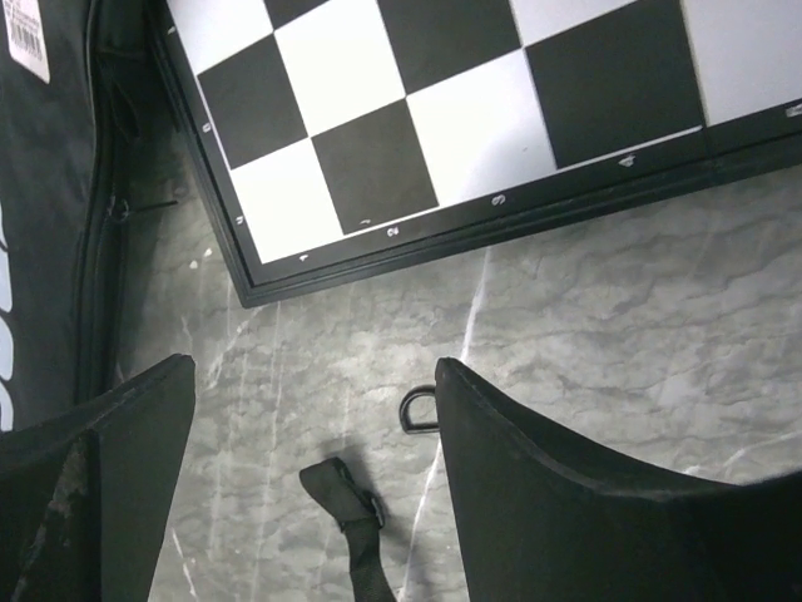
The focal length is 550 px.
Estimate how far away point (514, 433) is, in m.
0.090
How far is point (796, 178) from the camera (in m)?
0.150
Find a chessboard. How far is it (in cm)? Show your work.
Pixel: (402, 119)
Edges: (199, 143), (756, 143)
Apparent size = 756 - 199 = 557 px
Real size ≈ 17.1 cm
Depth = focal length * real size / apparent size = 550 * 17.1 / 557 = 16.9 cm
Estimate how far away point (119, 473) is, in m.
0.098
